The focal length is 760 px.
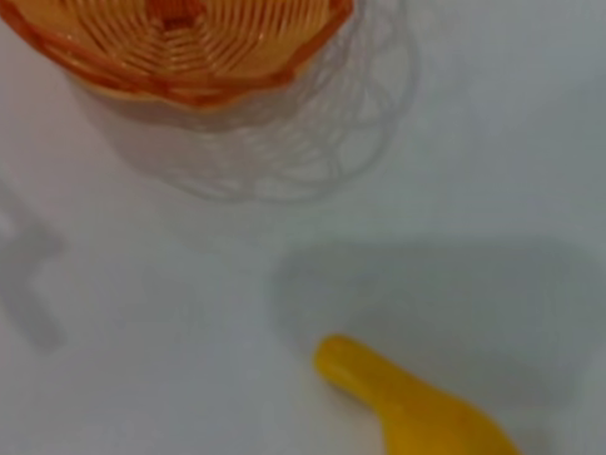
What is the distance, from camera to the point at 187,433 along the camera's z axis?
0.202 m

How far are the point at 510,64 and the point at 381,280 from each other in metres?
0.090

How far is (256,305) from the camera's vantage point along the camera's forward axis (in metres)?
0.218

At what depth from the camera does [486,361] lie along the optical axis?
8.55 inches

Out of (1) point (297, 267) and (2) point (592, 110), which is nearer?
(1) point (297, 267)

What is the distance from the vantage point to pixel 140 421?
20.3 cm

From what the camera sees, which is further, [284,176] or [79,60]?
[284,176]

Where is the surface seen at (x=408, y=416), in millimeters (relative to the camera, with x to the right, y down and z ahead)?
(25, 44, 176)

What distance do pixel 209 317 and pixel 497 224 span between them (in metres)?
0.092

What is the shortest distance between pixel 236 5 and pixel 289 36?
28mm

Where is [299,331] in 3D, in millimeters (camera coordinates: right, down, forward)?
(-1, 30, 216)

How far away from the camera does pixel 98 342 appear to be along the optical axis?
210 millimetres

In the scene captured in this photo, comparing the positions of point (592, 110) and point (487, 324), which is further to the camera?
point (592, 110)

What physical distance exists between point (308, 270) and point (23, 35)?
10.0cm

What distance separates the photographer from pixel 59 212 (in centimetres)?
22.4

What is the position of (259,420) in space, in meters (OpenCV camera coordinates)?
(-0.012, 0.053, 0.205)

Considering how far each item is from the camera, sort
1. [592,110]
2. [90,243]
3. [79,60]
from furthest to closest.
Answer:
[592,110]
[90,243]
[79,60]

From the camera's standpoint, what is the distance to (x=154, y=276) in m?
0.219

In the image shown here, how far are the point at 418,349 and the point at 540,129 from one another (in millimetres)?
85

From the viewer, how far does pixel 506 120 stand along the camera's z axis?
0.248 m

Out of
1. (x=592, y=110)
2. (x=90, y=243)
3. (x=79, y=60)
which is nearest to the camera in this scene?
(x=79, y=60)

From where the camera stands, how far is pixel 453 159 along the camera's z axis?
0.242 metres

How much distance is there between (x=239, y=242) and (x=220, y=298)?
18mm
